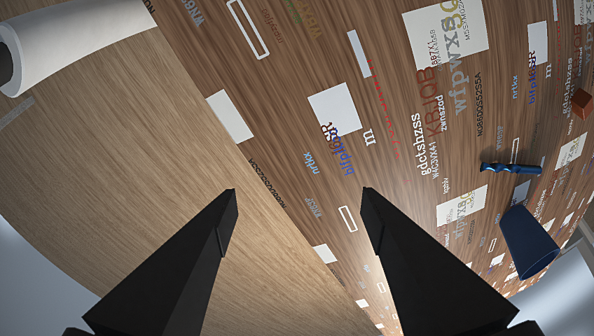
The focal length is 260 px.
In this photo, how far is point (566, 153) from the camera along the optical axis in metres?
0.23

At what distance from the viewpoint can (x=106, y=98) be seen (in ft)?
3.36

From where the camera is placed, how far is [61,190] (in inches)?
56.25

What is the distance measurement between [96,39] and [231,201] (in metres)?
0.33

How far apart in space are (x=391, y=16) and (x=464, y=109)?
114 mm

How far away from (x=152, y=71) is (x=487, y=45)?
1.19 m

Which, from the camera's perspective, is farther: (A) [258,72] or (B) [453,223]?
(B) [453,223]

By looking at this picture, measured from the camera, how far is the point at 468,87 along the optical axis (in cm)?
19.0

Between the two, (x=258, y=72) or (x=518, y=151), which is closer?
(x=258, y=72)

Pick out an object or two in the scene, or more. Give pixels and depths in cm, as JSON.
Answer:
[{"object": "cup", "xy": [527, 241], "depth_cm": 24.9}, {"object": "block", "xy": [578, 103], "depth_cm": 17.0}]

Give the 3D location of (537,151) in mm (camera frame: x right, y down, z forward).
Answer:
(318, -22, 233)

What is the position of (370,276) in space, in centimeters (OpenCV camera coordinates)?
(12.2, 18.1, 39.0)

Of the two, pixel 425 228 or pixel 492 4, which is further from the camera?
pixel 425 228

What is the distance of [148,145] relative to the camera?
1.22 m

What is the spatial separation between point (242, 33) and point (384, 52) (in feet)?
0.35

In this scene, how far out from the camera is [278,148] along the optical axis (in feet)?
0.75

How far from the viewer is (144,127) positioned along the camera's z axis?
1.15 m

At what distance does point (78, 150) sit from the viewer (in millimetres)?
1207
